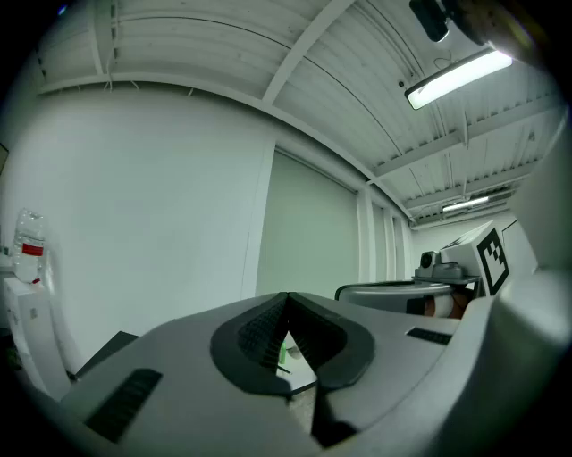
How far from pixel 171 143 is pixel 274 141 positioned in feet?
3.06

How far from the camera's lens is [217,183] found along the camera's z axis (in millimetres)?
885

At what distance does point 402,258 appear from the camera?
2538 mm

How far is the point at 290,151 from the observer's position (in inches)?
58.15

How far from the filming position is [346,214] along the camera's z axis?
6.108 feet

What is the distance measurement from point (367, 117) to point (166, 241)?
2.23m

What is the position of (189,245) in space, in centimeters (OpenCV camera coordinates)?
(-60.2, 10.8, 72.7)

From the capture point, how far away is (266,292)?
1072 millimetres

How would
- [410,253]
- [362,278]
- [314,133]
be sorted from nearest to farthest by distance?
[314,133] → [362,278] → [410,253]

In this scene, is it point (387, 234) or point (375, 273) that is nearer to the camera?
point (375, 273)

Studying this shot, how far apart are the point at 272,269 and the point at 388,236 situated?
8.282 feet

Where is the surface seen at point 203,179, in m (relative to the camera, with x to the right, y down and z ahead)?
(-0.587, -0.345, 0.837)

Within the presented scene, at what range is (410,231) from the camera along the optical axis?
10.823 feet

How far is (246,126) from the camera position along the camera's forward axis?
1096mm

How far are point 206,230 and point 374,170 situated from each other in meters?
2.46

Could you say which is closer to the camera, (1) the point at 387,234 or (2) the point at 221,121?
(2) the point at 221,121

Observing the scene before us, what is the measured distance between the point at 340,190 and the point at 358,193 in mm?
459

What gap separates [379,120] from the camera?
1.15m

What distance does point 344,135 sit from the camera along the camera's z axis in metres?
1.47

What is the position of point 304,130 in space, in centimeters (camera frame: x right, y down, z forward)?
(20.0, -109.1, 130.2)

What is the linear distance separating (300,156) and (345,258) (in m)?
1.43

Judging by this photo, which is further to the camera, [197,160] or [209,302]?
[197,160]

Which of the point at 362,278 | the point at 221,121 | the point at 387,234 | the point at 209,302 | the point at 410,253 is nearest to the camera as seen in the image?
the point at 209,302
